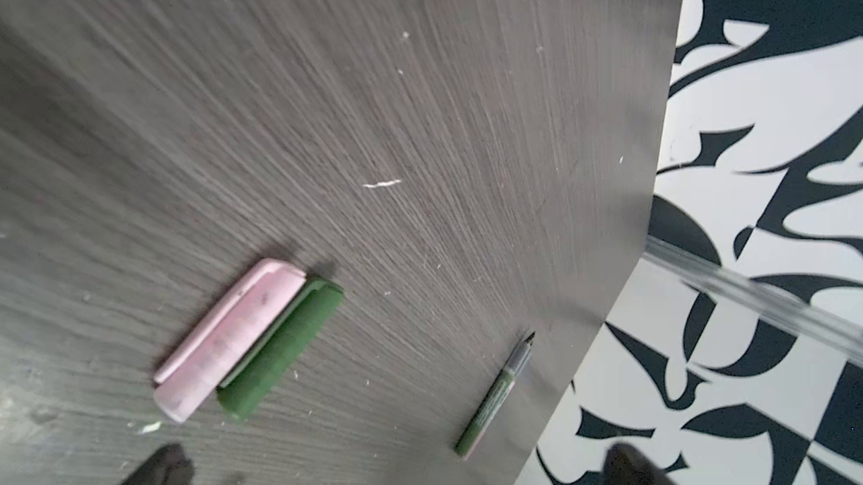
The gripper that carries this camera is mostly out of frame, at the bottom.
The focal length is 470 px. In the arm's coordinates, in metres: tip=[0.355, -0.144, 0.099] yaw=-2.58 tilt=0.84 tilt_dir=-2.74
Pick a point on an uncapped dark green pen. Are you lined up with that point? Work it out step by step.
Uncapped dark green pen: pixel (492, 399)
Where the gripper would land if lowered straight down: (172, 273)
Offset right in the picture ≈ 0.226 m
Offset up in the picture ≈ -0.281 m
Picture right, in the arm's axes = (cos(yaw), sin(yaw)) = (cos(-2.58), sin(-2.58)) = (-0.846, -0.533)
Picture up, in the arm's axes = (-sin(yaw), cos(yaw)) = (0.533, -0.846)
Move = offset right × picture right + offset up × picture up = 0.226 × (-0.846, -0.533) + (-0.281) × (0.533, -0.846) = (-0.341, 0.117) m
New position = tip + move = (0.355, -0.144) + (-0.341, 0.117) = (0.014, -0.027) m
Distance to move = √((-0.341)² + 0.117²) = 0.361 m
Lined up (within 0.02 m)? 0.361 ≥ 0.02, so no
